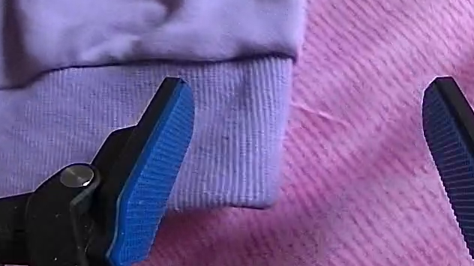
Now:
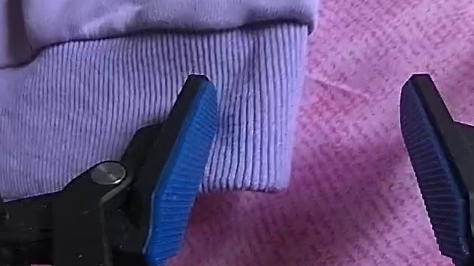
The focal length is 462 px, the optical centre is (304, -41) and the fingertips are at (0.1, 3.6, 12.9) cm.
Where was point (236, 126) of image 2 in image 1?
[230, 148]
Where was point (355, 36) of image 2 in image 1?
[334, 68]
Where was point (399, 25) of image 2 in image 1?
[374, 58]
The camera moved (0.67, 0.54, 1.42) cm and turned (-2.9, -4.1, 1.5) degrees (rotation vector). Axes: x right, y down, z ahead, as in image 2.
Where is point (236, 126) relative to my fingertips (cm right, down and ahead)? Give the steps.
In image 1: (230, 148)
Lens distortion: noticeable, but triangulation still works here
Without the rotation = (230, 148) rotated by (2.9, 4.1, -1.5) degrees = (269, 121)
Parallax in x = 269 − 236 = 33 px
Pixels from centre = 269 − 304 = -35 px
Depth = (focal length × move right − pixels from centre × move ahead) / parallax = (462 × 0.67 − (-35) × 1.42) / 33 = (309.54 − (-49.7)) / 33 = 359.24 / 33 = 10.9 cm
Right of the camera ≈ -1.7 cm
Down from the camera ≈ 4.2 cm
From the fingertips = (right, down, depth) − fingertips = (-1.7, 4.2, 10.9) − (0.1, 3.6, 12.9) = (-1.8, 0.6, -2.0) cm
Between the fingers? yes
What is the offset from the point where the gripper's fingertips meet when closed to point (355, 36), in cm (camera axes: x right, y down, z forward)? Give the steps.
In image 1: (334, 68)
Lens distortion: too large to triangulate
Depth by eye ≈ 14.4 cm
Right of the camera = (x − centre x) × depth / focal length = (355 − 304) × 14.4 / 462 = 1.6 cm
Down from the camera = (y − centre y) × depth / focal length = (36 − (-41)) × 14.4 / 462 = 2.4 cm
From the fingertips = (right, down, depth) − fingertips = (1.6, 2.4, 14.4) − (0.1, 3.6, 12.9) = (1.5, -1.2, 1.5) cm
Between the fingers? no
